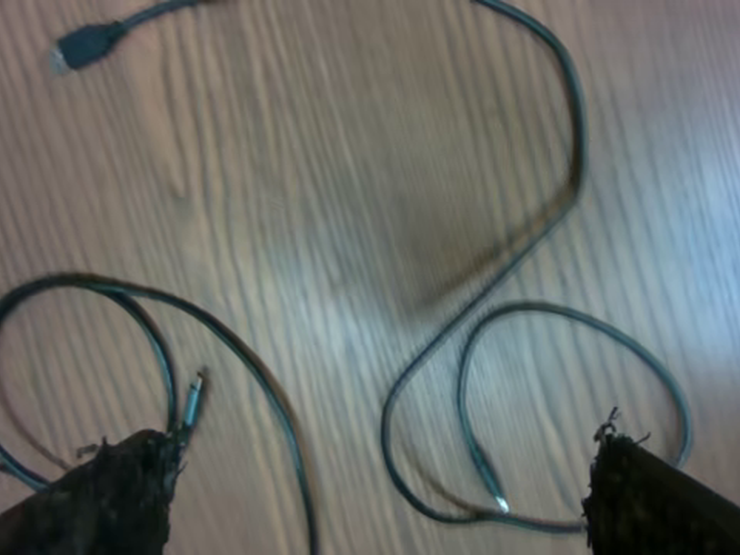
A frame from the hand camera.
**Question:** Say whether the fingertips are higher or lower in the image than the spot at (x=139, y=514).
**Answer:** Higher.

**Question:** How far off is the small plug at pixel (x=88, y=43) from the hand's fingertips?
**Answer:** 29.2cm.

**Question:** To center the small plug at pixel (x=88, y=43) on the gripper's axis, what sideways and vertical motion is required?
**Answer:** Left: 16.7cm / up: 7.4cm.

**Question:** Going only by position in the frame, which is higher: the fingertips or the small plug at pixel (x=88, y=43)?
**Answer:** The small plug at pixel (x=88, y=43).

